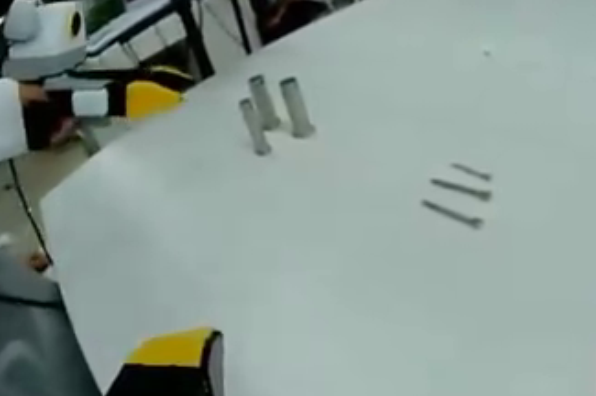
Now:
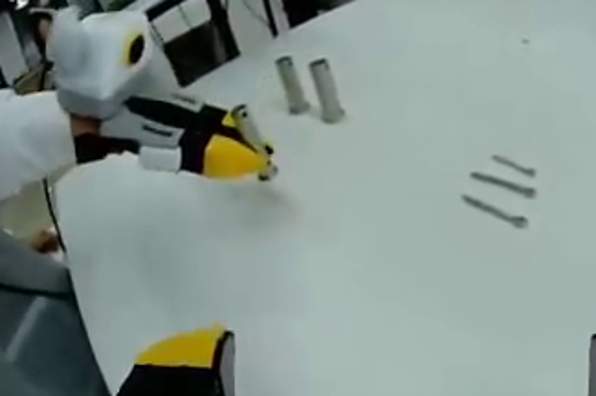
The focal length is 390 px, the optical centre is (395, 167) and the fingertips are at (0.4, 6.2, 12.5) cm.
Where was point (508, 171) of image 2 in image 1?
[465, 176]
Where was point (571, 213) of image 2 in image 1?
[528, 216]
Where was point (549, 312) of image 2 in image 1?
[506, 308]
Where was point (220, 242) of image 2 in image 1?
[199, 252]
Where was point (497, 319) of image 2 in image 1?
[457, 316]
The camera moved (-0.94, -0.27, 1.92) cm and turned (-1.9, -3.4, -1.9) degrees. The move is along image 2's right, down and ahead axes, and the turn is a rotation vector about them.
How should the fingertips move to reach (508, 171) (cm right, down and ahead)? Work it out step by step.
Match in image 1: (465, 176)
Lens distortion: too large to triangulate
Depth: about 29.3 cm
Right of the camera: about 8.7 cm
Down from the camera: about 0.3 cm
From the fingertips = (right, down, depth) - fingertips = (8.7, 0.3, 29.3) - (0.4, 6.2, 12.5) = (8.3, -5.9, 16.8) cm
Between the fingers? no
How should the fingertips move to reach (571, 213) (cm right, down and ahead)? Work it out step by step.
Match in image 1: (528, 216)
Lens distortion: too large to triangulate
Depth: about 24.7 cm
Right of the camera: about 12.1 cm
Down from the camera: about 3.2 cm
From the fingertips = (right, down, depth) - fingertips = (12.1, 3.2, 24.7) - (0.4, 6.2, 12.5) = (11.7, -3.0, 12.2) cm
Between the fingers? no
